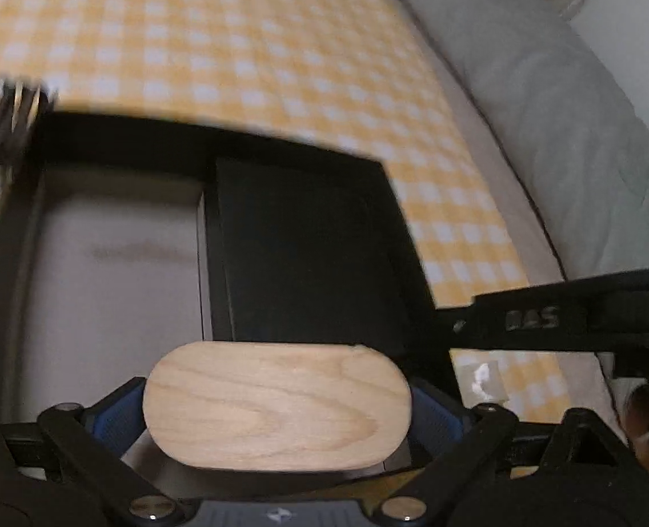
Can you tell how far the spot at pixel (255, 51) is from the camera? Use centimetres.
36.2
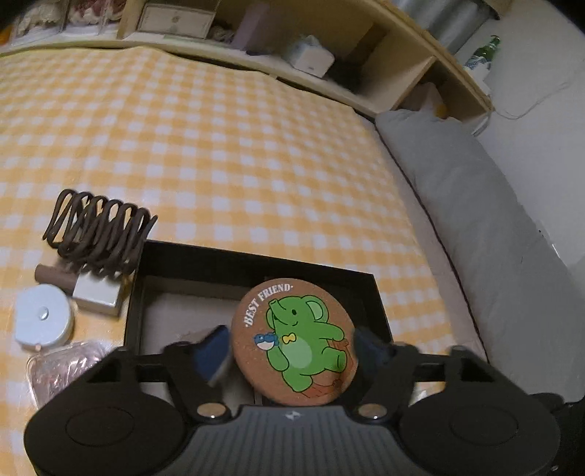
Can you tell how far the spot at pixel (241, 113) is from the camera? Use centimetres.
38.8
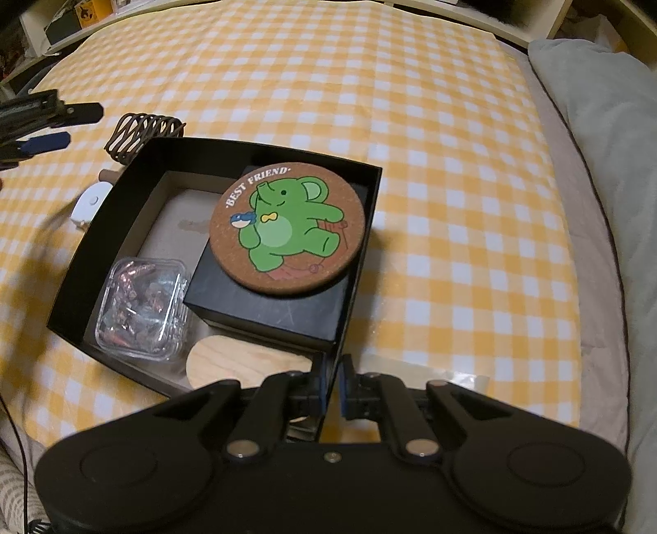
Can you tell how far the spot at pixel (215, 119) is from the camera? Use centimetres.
29.5
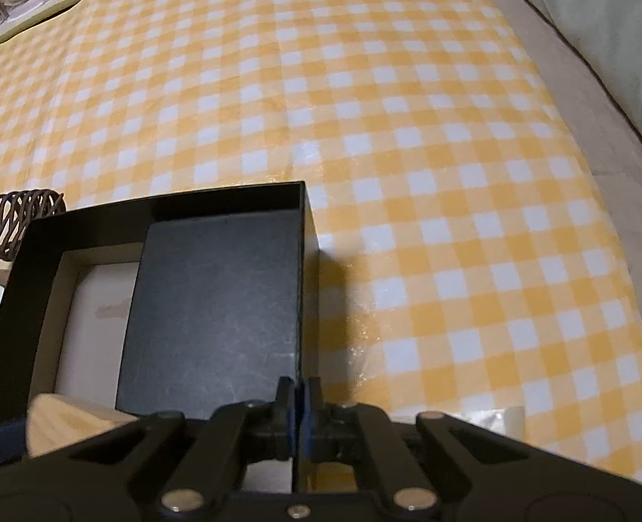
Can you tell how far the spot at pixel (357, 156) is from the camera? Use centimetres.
28.7
